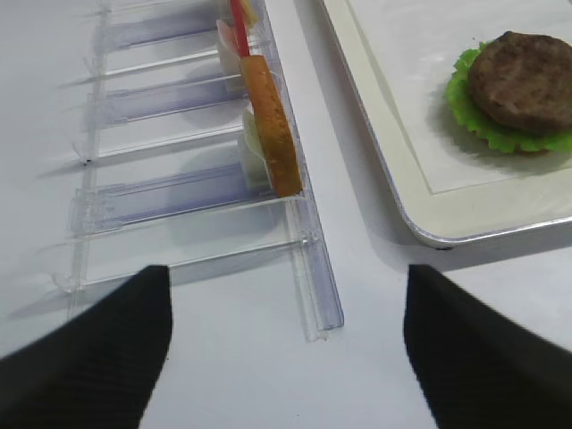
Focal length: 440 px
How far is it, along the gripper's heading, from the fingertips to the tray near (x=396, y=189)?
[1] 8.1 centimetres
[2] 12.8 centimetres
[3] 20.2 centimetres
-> 3
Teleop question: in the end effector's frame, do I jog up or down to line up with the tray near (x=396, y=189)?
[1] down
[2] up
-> 1
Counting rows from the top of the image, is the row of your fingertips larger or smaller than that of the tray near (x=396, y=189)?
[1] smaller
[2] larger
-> 2
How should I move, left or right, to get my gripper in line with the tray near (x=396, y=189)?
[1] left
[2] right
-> 2
